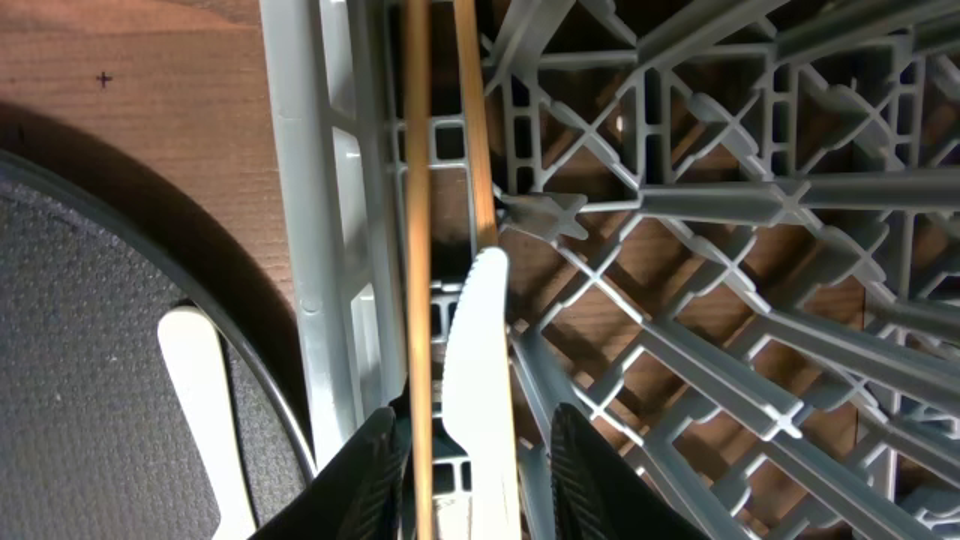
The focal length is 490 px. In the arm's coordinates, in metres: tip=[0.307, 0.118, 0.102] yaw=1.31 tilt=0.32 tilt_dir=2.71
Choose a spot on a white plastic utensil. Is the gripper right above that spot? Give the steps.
White plastic utensil: pixel (188, 336)
Where the gripper would land: (462, 326)
Offset right in the picture: about -0.111 m
Offset up in the picture: about -0.005 m
Picture right, in the arm's axes = (cos(yaw), sin(yaw)) = (cos(1.31), sin(1.31)) = (0.258, 0.966)
Picture up, in the arm's axes = (-sin(yaw), cos(yaw)) = (-0.966, 0.258)
Move = offset right * picture right + offset up * picture up = -0.111 * (0.258, 0.966) + (-0.005) * (-0.966, 0.258) = (-0.024, -0.109) m
New position = tip + move = (0.307, 0.118) + (-0.024, -0.109) = (0.283, 0.009) m
Length of the move = sqrt((-0.024)^2 + (-0.109)^2) = 0.112 m
Lined up (within 0.02 m)? 0.112 >= 0.02, so no
